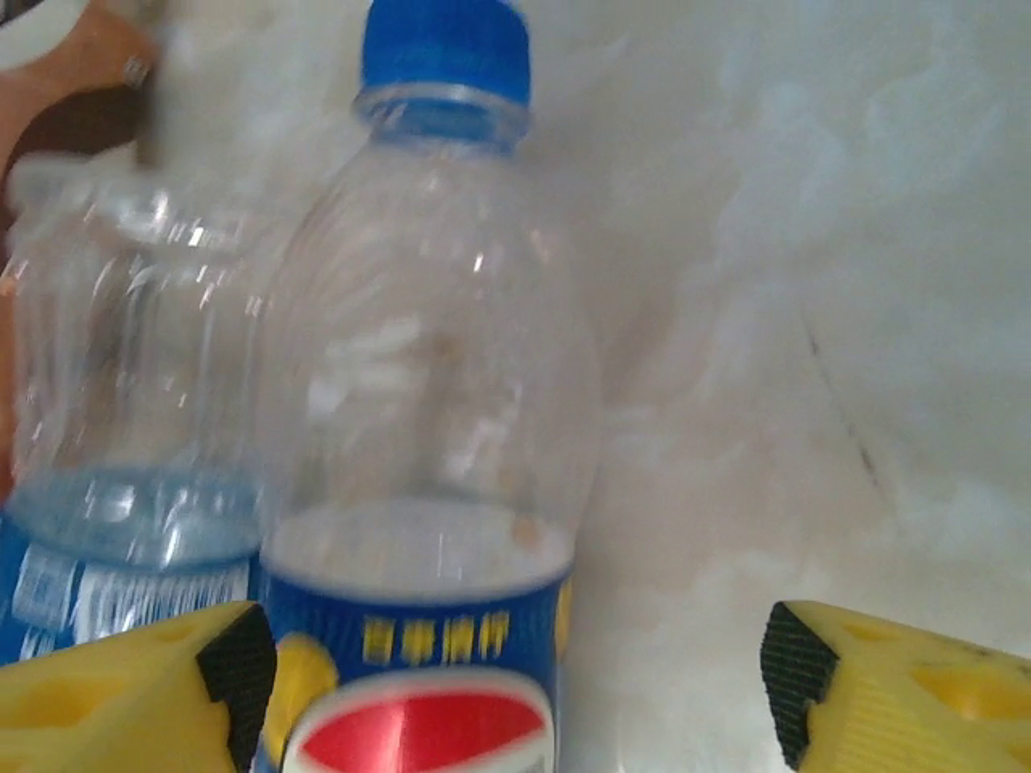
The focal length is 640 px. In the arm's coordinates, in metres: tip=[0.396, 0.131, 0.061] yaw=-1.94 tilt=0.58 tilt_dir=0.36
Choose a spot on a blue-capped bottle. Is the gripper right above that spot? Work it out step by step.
Blue-capped bottle: pixel (435, 672)
Going straight down, the gripper lands at: (535, 617)
Offset right in the picture ≈ -0.012 m
Offset up in the picture ≈ -0.006 m
Picture right, in the arm's axes = (cos(yaw), sin(yaw)) = (cos(-1.94), sin(-1.94)) = (-0.361, -0.933)
Picture up, in the arm's axes = (-sin(yaw), cos(yaw)) = (0.933, -0.361)
Move = offset right × picture right + offset up × picture up = -0.012 × (-0.361, -0.933) + (-0.006) × (0.933, -0.361) = (-0.001, 0.013) m
Goal = tip + move = (0.396, 0.131) + (-0.001, 0.013) = (0.395, 0.144) m
Distance to move = √((-0.001)² + 0.013²) = 0.013 m
Lined up (within 0.02 m)? 0.013 < 0.02, so yes
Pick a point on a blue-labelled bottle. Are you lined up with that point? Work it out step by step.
Blue-labelled bottle: pixel (131, 530)
Going straight down, the gripper lands at: (535, 617)
Offset right in the picture ≈ -0.078 m
Offset up in the picture ≈ 0.010 m
Picture right, in the arm's axes = (cos(yaw), sin(yaw)) = (cos(-1.94), sin(-1.94)) = (-0.361, -0.933)
Picture up, in the arm's axes = (-sin(yaw), cos(yaw)) = (0.933, -0.361)
Move = offset right × picture right + offset up × picture up = -0.078 × (-0.361, -0.933) + 0.010 × (0.933, -0.361) = (0.037, 0.069) m
Goal = tip + move = (0.396, 0.131) + (0.037, 0.069) = (0.433, 0.200) m
Distance to move = √(0.037² + 0.069²) = 0.078 m
Lined up (within 0.02 m)? 0.078 ≥ 0.02, so no
